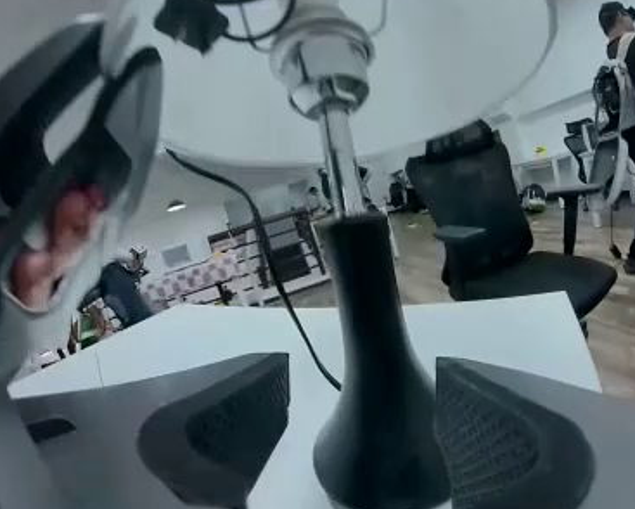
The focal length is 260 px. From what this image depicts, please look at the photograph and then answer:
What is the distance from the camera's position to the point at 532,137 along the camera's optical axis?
3040 mm

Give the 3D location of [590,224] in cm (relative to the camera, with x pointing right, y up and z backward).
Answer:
(279.7, 25.1, -183.7)

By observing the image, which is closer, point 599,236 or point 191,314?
point 191,314

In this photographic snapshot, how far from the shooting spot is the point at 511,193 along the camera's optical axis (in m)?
0.965

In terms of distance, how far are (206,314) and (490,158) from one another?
4.113ft

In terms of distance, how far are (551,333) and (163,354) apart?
0.581m

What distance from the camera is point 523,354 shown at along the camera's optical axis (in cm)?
17.2

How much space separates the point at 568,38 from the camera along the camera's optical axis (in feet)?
5.581

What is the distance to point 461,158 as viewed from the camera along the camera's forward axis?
1012 mm

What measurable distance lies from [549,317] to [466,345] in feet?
0.290

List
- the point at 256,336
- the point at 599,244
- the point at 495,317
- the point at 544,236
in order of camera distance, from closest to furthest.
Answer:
the point at 495,317, the point at 256,336, the point at 599,244, the point at 544,236

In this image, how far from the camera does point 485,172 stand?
0.985m

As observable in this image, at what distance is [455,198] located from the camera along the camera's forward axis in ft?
3.295

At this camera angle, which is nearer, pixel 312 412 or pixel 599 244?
pixel 312 412

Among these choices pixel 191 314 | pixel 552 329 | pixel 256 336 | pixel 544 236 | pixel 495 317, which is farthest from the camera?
pixel 544 236

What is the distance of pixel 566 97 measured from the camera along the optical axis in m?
2.169

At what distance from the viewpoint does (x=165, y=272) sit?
2.453 metres

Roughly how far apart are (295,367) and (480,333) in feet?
0.670

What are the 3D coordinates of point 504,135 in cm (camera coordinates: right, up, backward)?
(320.9, 203.7, -355.9)

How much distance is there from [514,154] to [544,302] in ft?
15.817

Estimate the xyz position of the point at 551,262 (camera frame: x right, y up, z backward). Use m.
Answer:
(0.969, -0.054, -0.845)

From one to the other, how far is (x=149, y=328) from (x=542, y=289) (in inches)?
49.08
